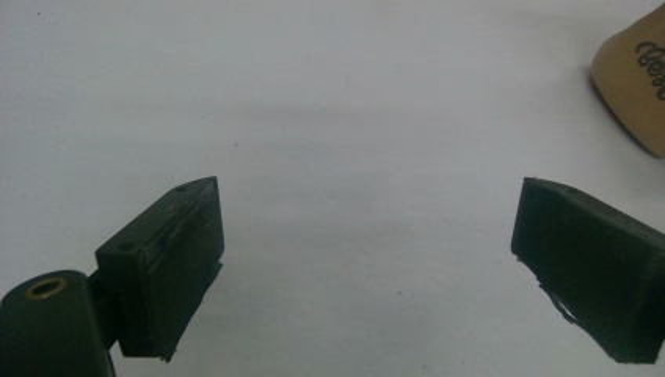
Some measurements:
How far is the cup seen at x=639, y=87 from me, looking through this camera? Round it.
roughly 17 centimeters
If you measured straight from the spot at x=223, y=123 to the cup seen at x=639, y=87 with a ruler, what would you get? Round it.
roughly 21 centimeters
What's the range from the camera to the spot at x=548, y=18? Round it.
roughly 24 centimeters
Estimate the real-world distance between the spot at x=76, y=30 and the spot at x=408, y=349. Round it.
roughly 21 centimeters
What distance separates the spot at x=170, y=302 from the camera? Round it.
roughly 7 centimeters
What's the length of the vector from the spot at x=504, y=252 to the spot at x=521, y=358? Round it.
roughly 4 centimeters
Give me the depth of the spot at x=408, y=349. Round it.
roughly 12 centimeters
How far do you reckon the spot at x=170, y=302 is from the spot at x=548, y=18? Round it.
roughly 29 centimeters
